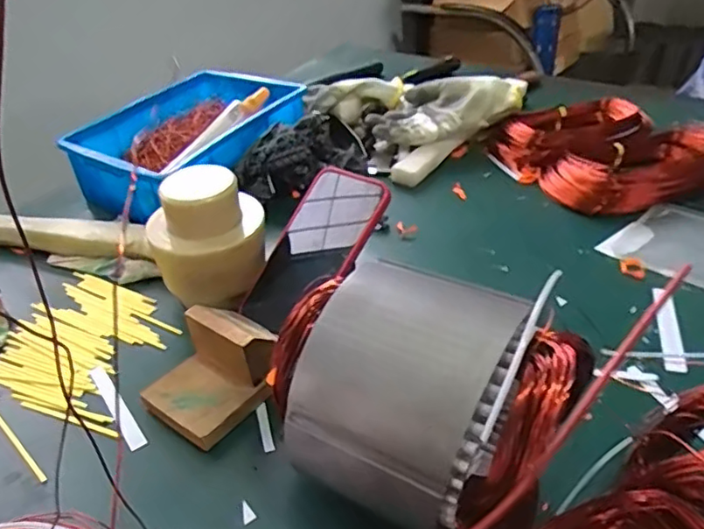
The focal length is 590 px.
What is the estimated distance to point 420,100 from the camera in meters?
0.873

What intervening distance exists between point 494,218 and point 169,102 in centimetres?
45.2

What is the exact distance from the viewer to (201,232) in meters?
0.528

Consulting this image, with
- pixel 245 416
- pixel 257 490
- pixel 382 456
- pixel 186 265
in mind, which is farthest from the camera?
pixel 186 265

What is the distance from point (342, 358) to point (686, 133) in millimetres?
612

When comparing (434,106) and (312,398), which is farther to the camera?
(434,106)

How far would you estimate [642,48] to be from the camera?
8.136 feet

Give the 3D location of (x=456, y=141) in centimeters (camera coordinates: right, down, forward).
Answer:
(12.9, -15.5, 82.1)

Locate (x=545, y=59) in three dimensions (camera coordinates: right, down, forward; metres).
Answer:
(0.490, -0.523, 1.713)

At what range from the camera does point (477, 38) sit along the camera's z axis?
1711 mm

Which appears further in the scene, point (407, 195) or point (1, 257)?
point (407, 195)

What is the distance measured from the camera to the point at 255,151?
0.720 m

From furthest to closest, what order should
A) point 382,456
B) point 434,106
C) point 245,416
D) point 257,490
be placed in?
point 434,106, point 245,416, point 257,490, point 382,456

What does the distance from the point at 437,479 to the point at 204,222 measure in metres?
0.322

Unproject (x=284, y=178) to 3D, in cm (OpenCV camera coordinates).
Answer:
(-9.2, -10.9, 78.3)

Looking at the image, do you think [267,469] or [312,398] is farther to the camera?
[267,469]

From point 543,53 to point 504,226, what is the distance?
115.0 centimetres

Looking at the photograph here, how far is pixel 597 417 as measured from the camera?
0.473 metres

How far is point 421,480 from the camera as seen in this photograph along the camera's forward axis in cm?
30.6

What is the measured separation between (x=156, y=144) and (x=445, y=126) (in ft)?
1.215

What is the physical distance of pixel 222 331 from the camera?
453mm

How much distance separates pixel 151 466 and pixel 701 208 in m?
0.637

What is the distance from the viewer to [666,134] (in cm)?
77.5
